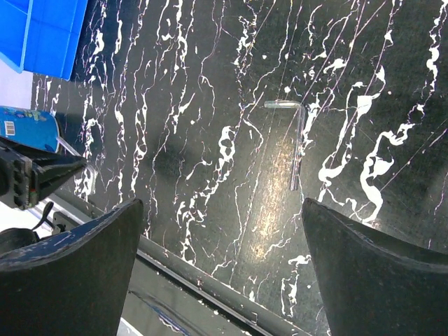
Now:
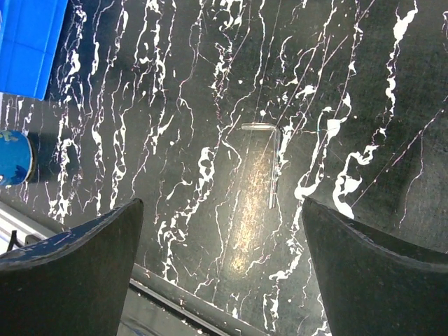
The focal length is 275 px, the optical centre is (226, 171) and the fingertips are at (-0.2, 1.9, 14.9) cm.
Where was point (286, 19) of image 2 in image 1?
out of view
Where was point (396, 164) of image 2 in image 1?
[434, 145]
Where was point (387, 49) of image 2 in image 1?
[431, 14]
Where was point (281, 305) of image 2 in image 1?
[300, 291]
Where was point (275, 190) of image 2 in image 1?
[298, 171]
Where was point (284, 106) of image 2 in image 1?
[310, 81]
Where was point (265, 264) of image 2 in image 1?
[285, 248]
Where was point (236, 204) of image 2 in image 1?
[257, 185]
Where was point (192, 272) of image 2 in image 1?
[209, 253]
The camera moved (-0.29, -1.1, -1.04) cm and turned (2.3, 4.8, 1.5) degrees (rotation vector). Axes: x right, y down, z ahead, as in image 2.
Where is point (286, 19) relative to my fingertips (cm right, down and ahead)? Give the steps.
Same point in image 1: out of view, so can't triangulate
Estimated depth ≈ 30.2 cm
Right of the camera = (x - centre x) * depth / focal length = (286 - 226) * 30.2 / 275 = 6.6 cm
Down from the camera = (y - centre y) * depth / focal length = (19 - 171) * 30.2 / 275 = -16.7 cm
From the fingertips = (right, down, depth) - fingertips = (6.6, -16.7, 30.2) - (-0.2, 1.9, 14.9) = (6.8, -18.6, 15.3) cm
Would closing now pinch that exact spot? no
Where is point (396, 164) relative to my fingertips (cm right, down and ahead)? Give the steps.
Same point in image 1: (434, 145)
Lens distortion: small
Corrected for the turn = (434, 145) rotated by (-2.3, -4.8, -1.5) degrees = (399, 152)
Disparity in y = 152 - 164 = -12 px
Pixels from centre = 152 - 171 = -19 px
Depth = (focal length * move down - pixels from centre * move ahead) / disparity = (275 * (-1.1) - (-19) * (-1.04)) / (-12) = (-302.5 - 19.76) / (-12) = -322.26 / (-12) = 26.9 cm
Right of the camera ≈ 16.8 cm
Down from the camera ≈ -0.6 cm
From the fingertips = (right, down, depth) - fingertips = (16.8, -0.6, 26.9) - (-0.2, 1.9, 14.9) = (17.0, -2.5, 12.0) cm
Would closing now pinch that exact spot? no
